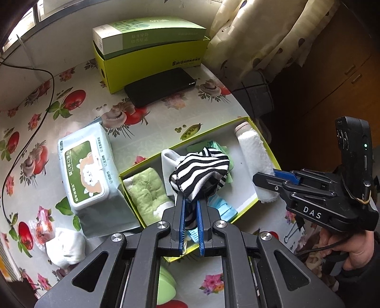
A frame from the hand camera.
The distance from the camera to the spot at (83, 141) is 17.1 centimeters.
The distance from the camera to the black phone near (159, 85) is 30.1 centimeters.
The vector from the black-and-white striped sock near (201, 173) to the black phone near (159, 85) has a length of 27.3 centimeters.
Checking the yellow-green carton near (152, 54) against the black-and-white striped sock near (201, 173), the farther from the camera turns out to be the yellow-green carton.
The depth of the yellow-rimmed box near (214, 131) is 26.8 centimeters.
